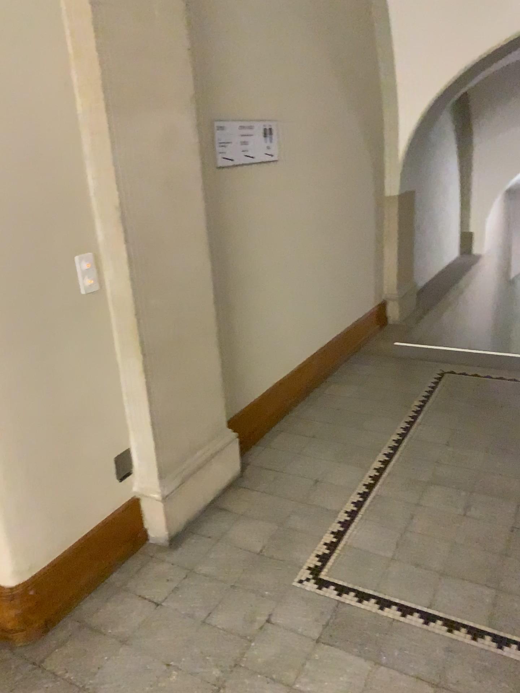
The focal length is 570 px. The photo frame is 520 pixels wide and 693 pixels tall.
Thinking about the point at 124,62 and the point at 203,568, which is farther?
the point at 203,568

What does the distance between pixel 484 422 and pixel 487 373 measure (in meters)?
0.75

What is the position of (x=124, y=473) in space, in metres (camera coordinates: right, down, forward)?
(-0.57, 0.57, 2.42)

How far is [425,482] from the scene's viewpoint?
2791 mm

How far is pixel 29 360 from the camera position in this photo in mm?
1946

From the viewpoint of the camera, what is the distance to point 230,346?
3109mm

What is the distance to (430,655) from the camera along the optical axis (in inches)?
73.1

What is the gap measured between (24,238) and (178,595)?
4.66 feet

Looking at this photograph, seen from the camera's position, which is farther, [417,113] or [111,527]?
[417,113]

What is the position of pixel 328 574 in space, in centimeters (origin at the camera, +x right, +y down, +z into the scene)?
(27, 92, 224)

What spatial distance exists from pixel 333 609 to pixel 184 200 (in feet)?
5.55

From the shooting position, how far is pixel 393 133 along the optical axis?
187 inches

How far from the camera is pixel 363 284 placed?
4.77 metres

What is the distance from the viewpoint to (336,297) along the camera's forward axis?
4.30 metres

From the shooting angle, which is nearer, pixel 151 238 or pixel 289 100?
pixel 151 238

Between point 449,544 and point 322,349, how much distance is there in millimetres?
1966

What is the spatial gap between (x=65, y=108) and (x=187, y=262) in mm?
768

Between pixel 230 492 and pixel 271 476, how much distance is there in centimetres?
24

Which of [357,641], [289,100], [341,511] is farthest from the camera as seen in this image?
[289,100]

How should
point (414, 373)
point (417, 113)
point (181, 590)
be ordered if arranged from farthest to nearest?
point (417, 113) → point (414, 373) → point (181, 590)

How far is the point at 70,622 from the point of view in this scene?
2.09 metres

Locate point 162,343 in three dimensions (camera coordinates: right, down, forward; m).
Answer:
(-0.40, 0.02, 2.38)

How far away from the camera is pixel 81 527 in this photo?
223 centimetres
